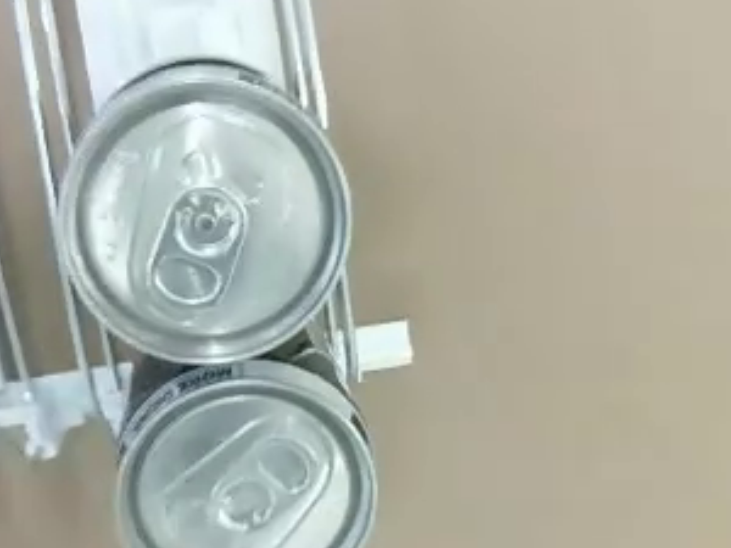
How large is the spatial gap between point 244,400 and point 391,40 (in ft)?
0.58

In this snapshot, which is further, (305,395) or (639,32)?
(639,32)

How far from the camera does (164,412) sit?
0.550 feet

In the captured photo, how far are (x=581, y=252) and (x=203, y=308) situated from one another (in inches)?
8.13

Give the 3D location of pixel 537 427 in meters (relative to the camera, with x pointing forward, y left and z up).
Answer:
(0.347, -0.070, -0.060)

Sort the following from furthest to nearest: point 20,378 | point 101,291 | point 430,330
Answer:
point 430,330
point 20,378
point 101,291

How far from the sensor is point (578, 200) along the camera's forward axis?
12.98 inches

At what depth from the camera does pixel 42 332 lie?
0.30 m

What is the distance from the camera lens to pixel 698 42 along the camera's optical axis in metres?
0.33

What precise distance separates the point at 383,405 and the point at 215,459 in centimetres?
16.7

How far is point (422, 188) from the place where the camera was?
1.045 ft

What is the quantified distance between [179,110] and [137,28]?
0.476ft

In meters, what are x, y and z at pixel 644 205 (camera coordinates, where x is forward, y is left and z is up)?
(0.335, -0.109, 0.029)

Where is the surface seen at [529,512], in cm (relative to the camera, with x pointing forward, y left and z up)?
(35.5, -7.1, -9.7)

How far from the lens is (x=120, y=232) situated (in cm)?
15.8

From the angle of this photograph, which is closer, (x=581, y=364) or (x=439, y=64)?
(x=439, y=64)

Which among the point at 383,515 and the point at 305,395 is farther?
the point at 383,515

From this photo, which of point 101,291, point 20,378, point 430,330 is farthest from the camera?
point 430,330

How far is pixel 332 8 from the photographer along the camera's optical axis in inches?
11.80

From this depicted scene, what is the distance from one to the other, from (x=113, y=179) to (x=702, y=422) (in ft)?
0.96

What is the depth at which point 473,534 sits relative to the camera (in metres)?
0.35

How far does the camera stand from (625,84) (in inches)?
12.73
